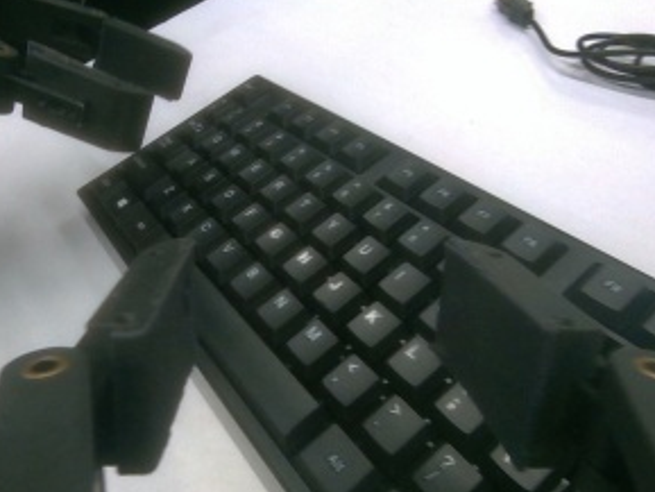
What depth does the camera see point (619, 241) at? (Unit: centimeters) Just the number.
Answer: 20.2
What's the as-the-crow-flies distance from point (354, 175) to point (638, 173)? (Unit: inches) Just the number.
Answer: 4.7
